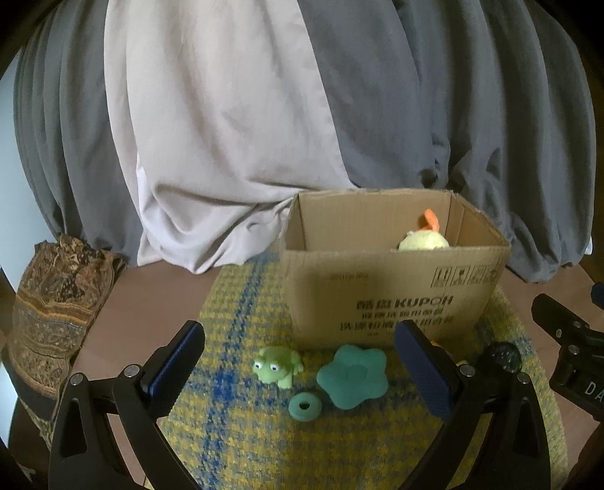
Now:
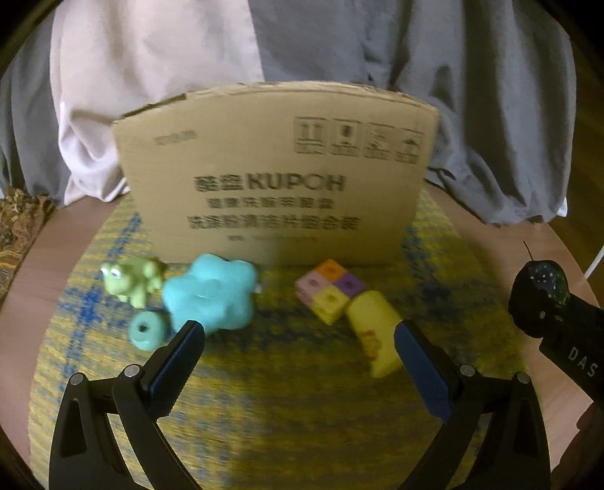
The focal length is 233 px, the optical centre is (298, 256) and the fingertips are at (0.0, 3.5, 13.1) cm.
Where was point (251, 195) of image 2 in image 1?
[394, 310]
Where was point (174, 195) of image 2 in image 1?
[335, 310]
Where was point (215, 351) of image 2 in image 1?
[363, 412]
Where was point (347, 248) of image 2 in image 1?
[443, 332]
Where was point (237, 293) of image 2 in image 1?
[378, 373]
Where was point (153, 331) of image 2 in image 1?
[313, 407]
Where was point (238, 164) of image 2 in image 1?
[392, 294]
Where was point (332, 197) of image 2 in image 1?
[443, 308]
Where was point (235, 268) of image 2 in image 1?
[373, 355]
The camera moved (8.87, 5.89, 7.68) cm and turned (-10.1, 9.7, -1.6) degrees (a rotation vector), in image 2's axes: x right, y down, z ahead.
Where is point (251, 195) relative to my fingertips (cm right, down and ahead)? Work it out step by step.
Same point in image 1: (394, 310)
Lens distortion: too large to triangulate
Depth: about 15.3 cm
Right of the camera: about -3.3 cm
Down from the camera: about -4.2 cm
Offset = (right, down, depth) - fingertips = (-3.3, -4.2, 15.3) - (0.0, 3.5, 13.1) = (-3.3, -7.7, 2.2) cm
Between the fingers? no
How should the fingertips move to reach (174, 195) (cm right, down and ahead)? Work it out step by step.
Same point in image 1: (335, 310)
Lens distortion: too large to triangulate
Depth: about 15.2 cm
Right of the camera: about -9.3 cm
Down from the camera: about -4.5 cm
Offset = (right, down, depth) - fingertips = (-9.3, -4.5, 15.2) - (0.0, 3.5, 13.1) = (-9.3, -8.0, 2.1) cm
Between the fingers? no
